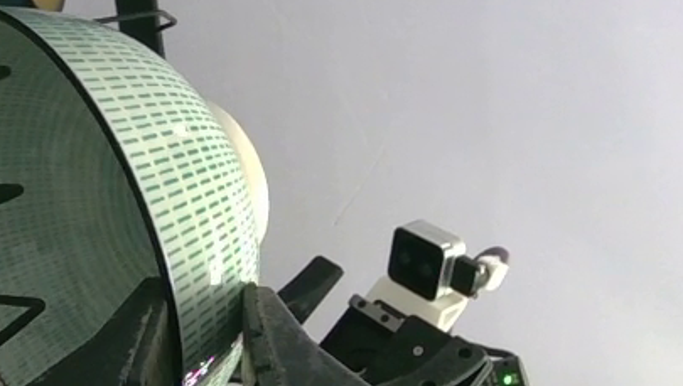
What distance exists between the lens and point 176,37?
829 millimetres

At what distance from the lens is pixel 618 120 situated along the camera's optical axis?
2.836ft

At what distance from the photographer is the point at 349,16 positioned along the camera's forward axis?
83.3cm

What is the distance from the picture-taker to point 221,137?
150mm

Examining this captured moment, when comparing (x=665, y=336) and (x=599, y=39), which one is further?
(x=665, y=336)

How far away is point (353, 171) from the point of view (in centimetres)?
87.7

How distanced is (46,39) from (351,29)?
72.9cm

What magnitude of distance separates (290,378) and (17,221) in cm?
12.7

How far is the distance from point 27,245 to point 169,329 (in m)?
0.083

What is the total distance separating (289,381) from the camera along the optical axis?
0.282 feet

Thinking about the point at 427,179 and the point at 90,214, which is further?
the point at 427,179

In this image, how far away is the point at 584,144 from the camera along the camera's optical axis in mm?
870

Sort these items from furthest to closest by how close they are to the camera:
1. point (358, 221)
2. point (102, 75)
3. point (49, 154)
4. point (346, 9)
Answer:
point (358, 221)
point (346, 9)
point (49, 154)
point (102, 75)

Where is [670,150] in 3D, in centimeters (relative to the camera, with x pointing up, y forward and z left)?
(4.6, 87.2, -35.5)

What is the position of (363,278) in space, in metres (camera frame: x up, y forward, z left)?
(-0.105, 0.907, -0.023)

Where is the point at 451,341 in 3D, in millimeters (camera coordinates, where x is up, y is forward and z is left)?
(-88, 450, -63)

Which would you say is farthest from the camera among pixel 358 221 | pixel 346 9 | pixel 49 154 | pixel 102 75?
pixel 358 221

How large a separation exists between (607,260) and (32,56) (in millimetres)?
842

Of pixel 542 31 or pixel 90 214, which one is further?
pixel 542 31

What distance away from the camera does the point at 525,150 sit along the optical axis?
0.872 meters

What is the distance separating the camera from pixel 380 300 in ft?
1.644

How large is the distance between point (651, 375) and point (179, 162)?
3.017ft

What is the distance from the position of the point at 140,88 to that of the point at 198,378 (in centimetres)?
5.6
